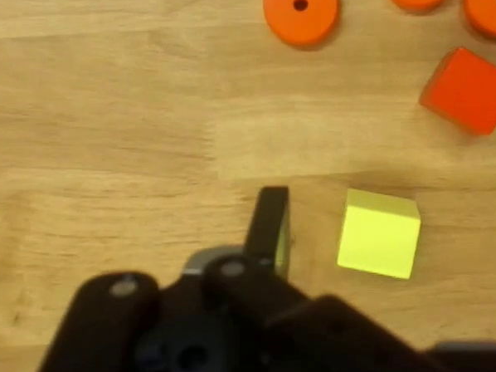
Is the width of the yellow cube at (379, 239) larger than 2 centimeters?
Yes
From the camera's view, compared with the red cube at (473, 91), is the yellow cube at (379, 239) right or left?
Left
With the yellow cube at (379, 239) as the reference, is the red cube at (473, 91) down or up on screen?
Up
